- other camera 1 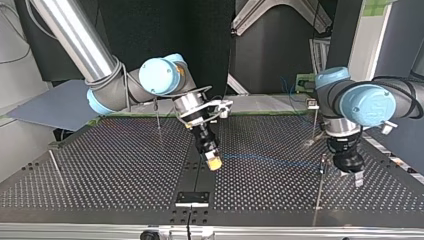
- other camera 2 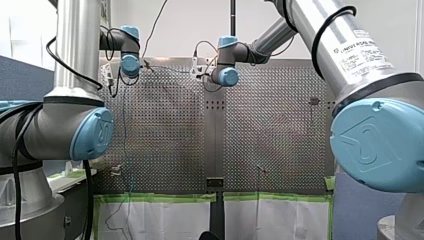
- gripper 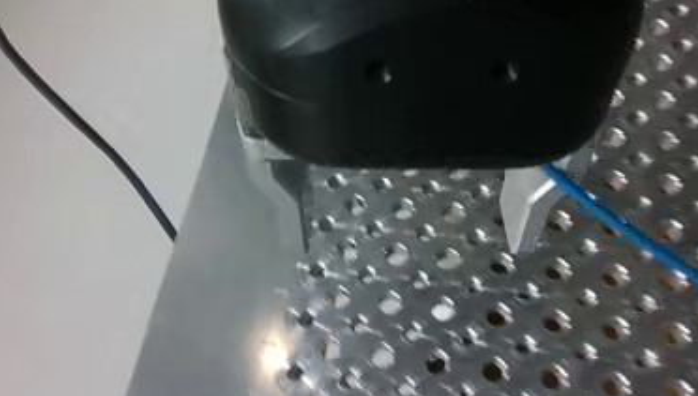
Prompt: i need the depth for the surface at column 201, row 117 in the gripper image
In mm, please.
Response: Roughly 287 mm

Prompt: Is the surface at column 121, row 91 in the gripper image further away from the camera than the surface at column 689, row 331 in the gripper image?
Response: Yes

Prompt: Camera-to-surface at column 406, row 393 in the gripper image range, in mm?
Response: Roughly 200 mm

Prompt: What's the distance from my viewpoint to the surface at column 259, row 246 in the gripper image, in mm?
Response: Roughly 233 mm

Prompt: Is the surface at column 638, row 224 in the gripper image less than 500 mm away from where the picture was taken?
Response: Yes

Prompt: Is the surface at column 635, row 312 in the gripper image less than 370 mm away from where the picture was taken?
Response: Yes

